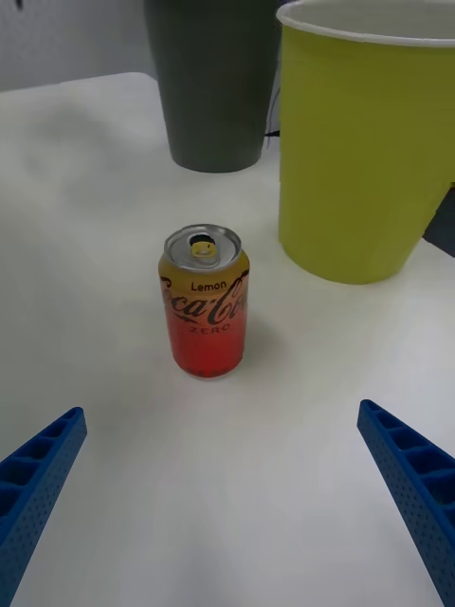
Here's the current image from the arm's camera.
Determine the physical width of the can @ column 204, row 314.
Close to 6.2 centimeters.
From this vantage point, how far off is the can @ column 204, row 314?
Maybe 26.4 centimeters.
